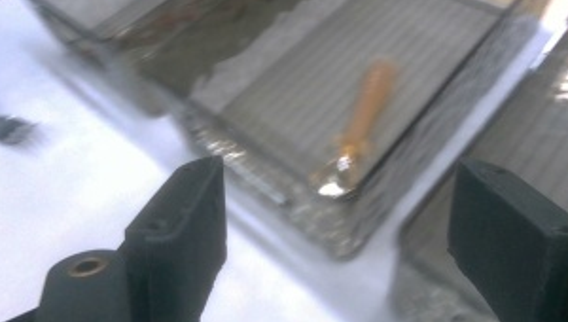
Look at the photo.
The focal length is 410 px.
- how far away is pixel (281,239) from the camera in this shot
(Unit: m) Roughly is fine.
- 0.25 meters
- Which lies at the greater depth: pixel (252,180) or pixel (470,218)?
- Pixel (252,180)
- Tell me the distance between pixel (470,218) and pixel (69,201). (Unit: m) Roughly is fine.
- 0.28 meters
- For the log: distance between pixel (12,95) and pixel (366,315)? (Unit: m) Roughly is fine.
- 0.35 meters
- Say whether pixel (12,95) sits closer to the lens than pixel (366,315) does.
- No
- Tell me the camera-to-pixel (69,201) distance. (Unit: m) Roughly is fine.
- 0.29 meters
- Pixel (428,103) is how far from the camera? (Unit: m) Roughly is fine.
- 0.19 meters
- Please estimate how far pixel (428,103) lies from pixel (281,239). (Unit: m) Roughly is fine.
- 0.12 meters
